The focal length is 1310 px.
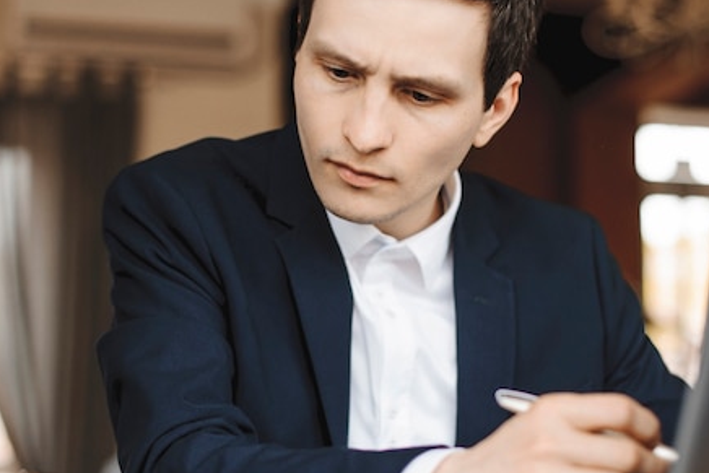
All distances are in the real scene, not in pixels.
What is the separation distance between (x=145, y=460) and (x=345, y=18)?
1.61 feet

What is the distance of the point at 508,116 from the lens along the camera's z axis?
1645 millimetres

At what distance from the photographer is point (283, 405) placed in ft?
4.74

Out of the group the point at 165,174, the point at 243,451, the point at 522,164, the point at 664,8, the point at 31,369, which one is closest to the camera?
the point at 243,451

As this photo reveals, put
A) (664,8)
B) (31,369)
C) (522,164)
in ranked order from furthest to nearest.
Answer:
(522,164), (31,369), (664,8)

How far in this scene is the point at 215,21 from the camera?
6.90 m

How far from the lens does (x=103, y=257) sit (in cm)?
680

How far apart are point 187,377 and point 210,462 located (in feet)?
0.55

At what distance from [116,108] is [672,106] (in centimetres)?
355

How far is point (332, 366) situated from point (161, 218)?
0.25m

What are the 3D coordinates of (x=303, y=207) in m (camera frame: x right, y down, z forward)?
(-0.06, -0.03, 1.55)

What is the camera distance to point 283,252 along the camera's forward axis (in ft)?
4.92

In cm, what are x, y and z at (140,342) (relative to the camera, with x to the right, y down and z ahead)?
(-21, 10, 129)

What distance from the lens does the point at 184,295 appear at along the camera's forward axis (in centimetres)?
139

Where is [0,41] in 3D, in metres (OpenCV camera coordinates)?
(-1.82, -1.01, 6.79)

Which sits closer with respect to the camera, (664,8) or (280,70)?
(664,8)

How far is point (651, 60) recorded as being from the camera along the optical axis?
6923 mm

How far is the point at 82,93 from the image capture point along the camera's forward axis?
6.86 metres

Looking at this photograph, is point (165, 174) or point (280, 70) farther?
point (280, 70)

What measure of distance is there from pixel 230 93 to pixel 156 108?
15.5 inches

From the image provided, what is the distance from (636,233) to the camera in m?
7.79

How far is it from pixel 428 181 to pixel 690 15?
3.88m

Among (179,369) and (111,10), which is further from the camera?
(111,10)
